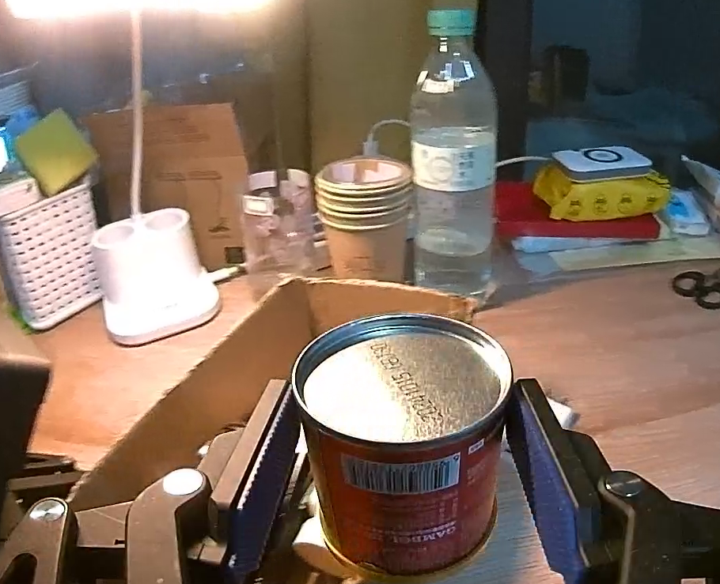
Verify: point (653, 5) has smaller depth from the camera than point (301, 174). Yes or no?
No.
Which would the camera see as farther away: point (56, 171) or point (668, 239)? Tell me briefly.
The more distant is point (668, 239).
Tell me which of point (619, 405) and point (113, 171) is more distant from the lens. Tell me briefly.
Point (113, 171) is more distant.
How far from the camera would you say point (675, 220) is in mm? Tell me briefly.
Looks like 447 millimetres.
